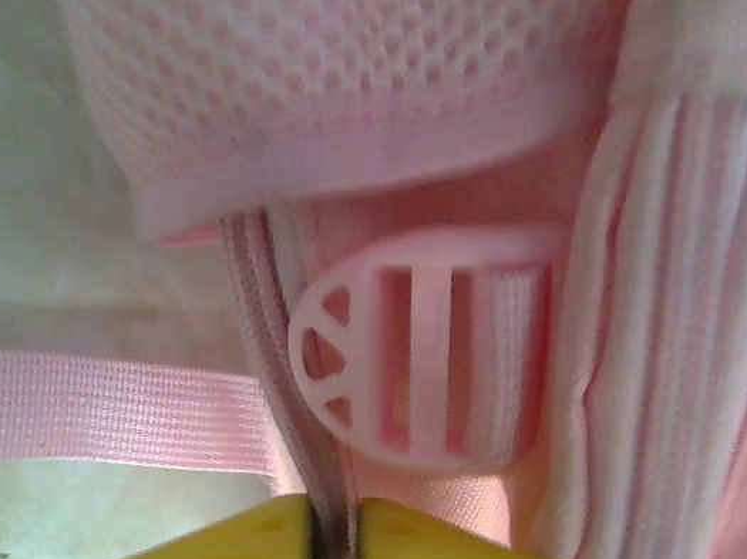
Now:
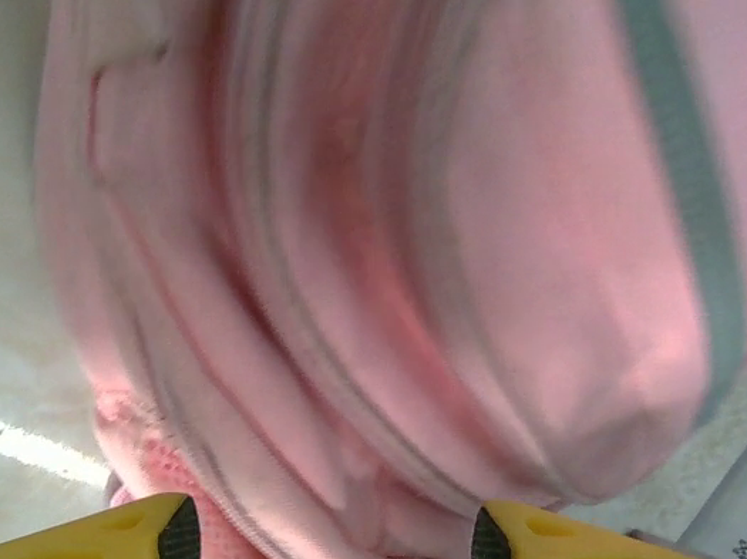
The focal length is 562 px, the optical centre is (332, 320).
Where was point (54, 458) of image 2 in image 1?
out of view
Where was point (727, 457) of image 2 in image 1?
out of view
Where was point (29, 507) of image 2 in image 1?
out of view
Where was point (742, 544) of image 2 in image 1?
out of view
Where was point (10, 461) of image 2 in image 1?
out of view
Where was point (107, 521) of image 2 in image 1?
on the gripper
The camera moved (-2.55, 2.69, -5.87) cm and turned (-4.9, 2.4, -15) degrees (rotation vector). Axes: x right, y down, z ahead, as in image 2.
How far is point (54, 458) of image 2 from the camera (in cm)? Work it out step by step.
In image 1: out of view, so can't triangulate
Depth ≈ 19.6 cm
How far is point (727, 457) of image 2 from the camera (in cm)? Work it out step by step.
In image 1: out of view, so can't triangulate
Depth ≈ 66.6 cm
